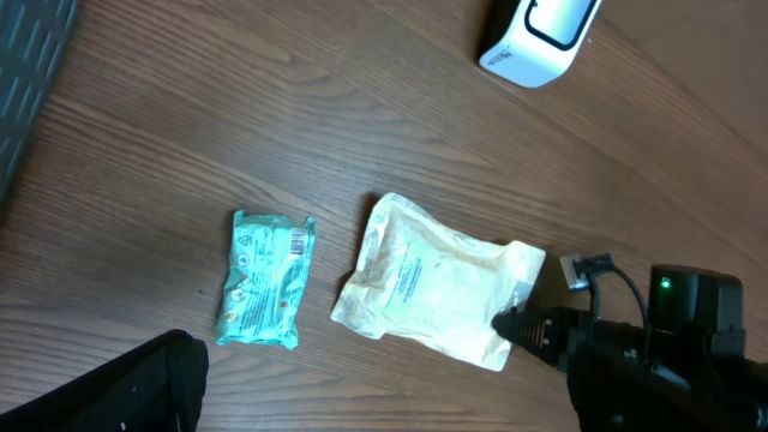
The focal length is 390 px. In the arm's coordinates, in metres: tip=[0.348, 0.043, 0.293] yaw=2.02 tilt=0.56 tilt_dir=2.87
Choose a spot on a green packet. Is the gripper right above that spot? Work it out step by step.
Green packet: pixel (270, 256)
Going straight down, the gripper lands at: (265, 240)
Offset right in the picture ~ 0.005 m
Offset up in the picture ~ -0.016 m
Picture right, in the arm's axes = (cos(yaw), sin(yaw)) = (cos(2.02), sin(2.02)) = (-0.434, 0.901)
Picture up, in the arm's axes = (-sin(yaw), cos(yaw)) = (-0.901, -0.434)
Move = offset right * picture right + offset up * picture up = 0.005 * (-0.434, 0.901) + (-0.016) * (-0.901, -0.434) = (0.012, 0.011) m
Goal = tip + move = (0.348, 0.043) + (0.012, 0.011) = (0.360, 0.054) m
Distance to move = sqrt(0.012**2 + 0.011**2) = 0.016 m
Lined up (within 0.02 m)? 0.016 < 0.02, so yes
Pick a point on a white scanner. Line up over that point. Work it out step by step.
White scanner: pixel (537, 28)
Going straight down, the gripper lands at: (265, 240)
Offset right in the picture ~ 0.260 m
Offset up in the picture ~ 0.215 m
Picture right, in the arm's axes = (cos(yaw), sin(yaw)) = (cos(2.02), sin(2.02)) = (-0.434, 0.901)
Picture up, in the arm's axes = (-sin(yaw), cos(yaw)) = (-0.901, -0.434)
Move = offset right * picture right + offset up * picture up = 0.260 * (-0.434, 0.901) + 0.215 * (-0.901, -0.434) = (-0.307, 0.141) m
Goal = tip + move = (0.348, 0.043) + (-0.307, 0.141) = (0.041, 0.184) m
Distance to move = sqrt((-0.307)**2 + 0.141**2) = 0.338 m
Lined up before the move (within 0.02 m)? 0.338 >= 0.02, so no
